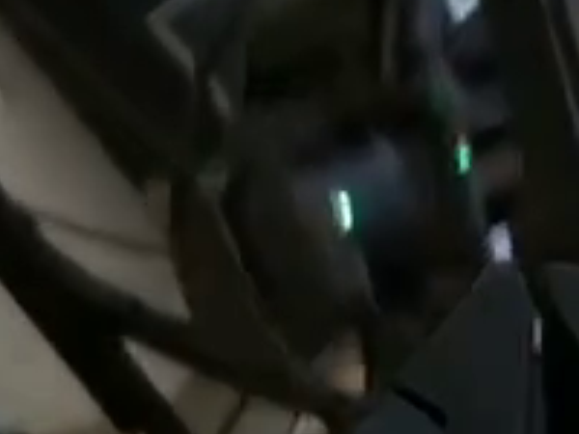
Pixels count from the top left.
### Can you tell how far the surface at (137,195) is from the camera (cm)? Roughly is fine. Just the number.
315

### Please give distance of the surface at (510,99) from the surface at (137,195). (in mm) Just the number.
2717

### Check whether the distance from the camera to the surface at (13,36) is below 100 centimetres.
No.

